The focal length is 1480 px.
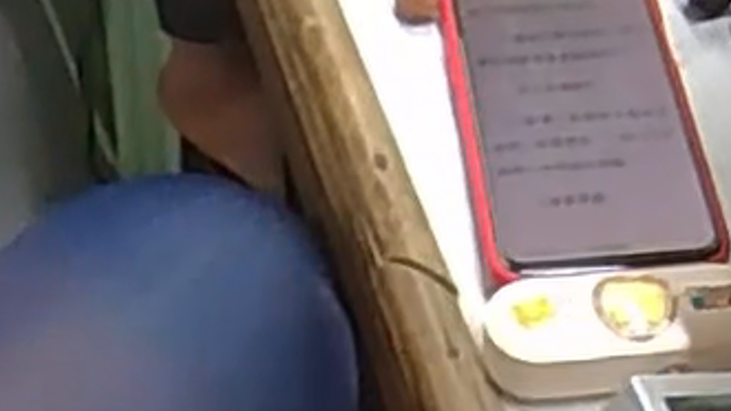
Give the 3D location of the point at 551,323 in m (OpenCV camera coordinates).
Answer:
(0.054, 0.034, 0.427)

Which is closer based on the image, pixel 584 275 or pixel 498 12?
pixel 584 275

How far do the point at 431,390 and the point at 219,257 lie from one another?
9.0 cm

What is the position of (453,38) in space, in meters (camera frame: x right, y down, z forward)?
(0.031, -0.059, 0.525)

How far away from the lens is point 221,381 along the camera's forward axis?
467 mm

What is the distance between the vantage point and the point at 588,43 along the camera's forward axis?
511 millimetres

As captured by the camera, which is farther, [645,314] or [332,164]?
[332,164]

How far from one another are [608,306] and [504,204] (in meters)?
0.06

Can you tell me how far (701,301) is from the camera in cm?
42.9

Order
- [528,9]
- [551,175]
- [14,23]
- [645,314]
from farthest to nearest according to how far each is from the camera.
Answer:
[14,23] → [528,9] → [551,175] → [645,314]

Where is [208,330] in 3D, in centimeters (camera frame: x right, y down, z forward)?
(-4.9, 3.9, 47.5)

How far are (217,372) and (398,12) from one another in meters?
0.15

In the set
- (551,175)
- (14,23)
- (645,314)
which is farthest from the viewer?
(14,23)

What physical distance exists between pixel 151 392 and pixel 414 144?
0.12 m

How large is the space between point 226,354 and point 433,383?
0.07 metres

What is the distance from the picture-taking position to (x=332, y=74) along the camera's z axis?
0.51 meters

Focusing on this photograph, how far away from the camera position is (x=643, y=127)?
48.5 centimetres

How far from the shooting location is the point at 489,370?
441 millimetres

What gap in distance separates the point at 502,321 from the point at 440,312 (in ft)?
0.11

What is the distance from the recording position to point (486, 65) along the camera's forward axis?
507 millimetres

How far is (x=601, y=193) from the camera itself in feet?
1.55

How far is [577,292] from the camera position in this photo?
436mm
